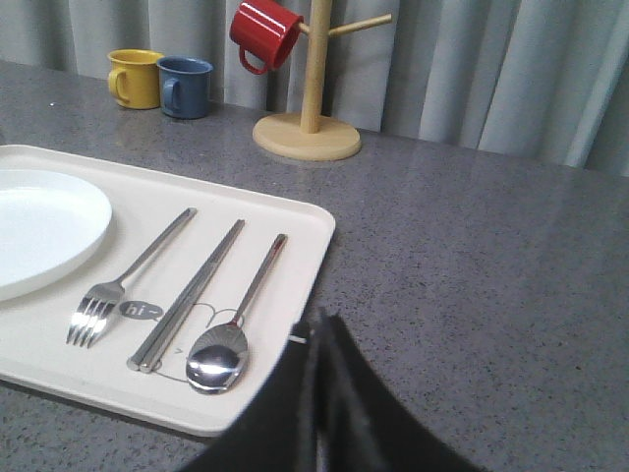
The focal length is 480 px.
[INFO] estimated depth of point <55, 45>: 81.0 cm
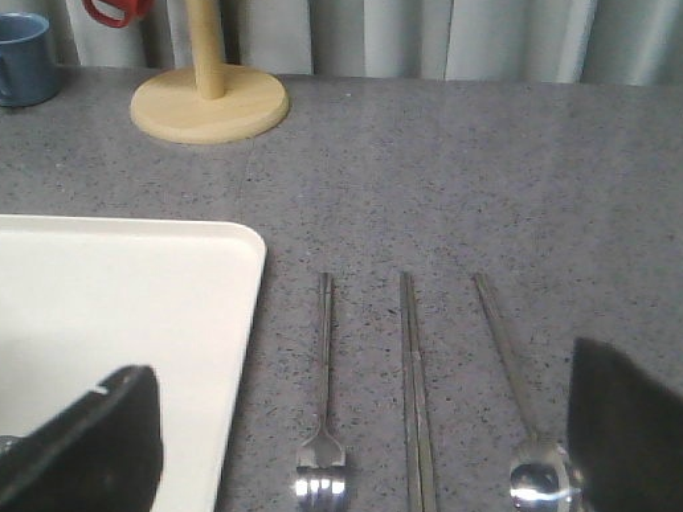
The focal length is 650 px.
[INFO] estimated depth of point <512, 326>: 41.3 cm
